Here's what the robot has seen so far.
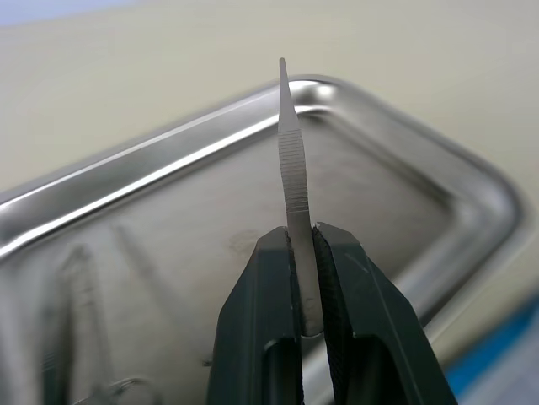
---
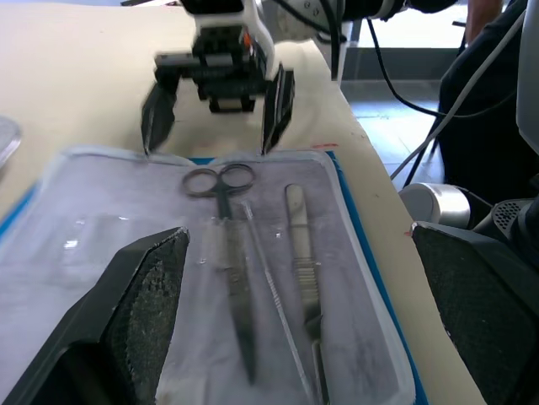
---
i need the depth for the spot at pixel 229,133 ~26.4 centimeters
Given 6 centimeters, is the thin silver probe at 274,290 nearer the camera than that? No
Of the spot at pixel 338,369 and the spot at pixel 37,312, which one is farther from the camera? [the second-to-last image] The spot at pixel 37,312
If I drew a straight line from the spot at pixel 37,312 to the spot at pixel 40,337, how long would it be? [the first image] ~1.5 centimeters
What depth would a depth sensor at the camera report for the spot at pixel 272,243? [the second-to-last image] ~8.2 centimeters
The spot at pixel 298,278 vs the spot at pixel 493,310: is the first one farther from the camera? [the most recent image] Yes
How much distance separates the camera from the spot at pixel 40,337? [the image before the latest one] ~16.9 centimeters
